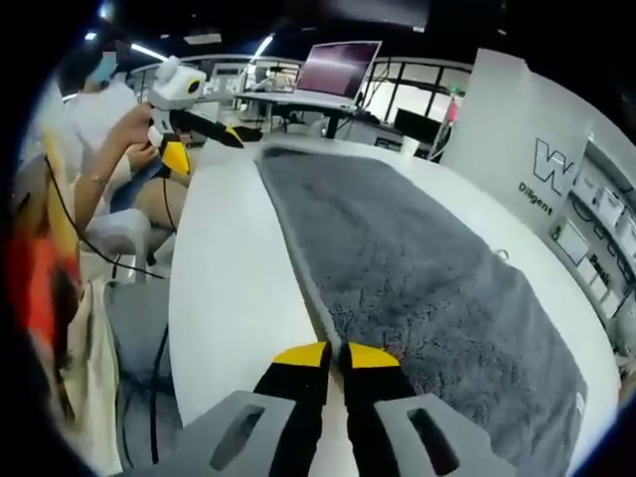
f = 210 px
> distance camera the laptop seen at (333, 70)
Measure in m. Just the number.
0.51
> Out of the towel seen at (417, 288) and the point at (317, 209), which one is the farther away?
point at (317, 209)
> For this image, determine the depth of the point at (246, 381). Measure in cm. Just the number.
10
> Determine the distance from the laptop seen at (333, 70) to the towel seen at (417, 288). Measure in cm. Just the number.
72
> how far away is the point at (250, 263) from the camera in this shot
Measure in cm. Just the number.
17
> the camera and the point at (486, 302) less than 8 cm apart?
Nope
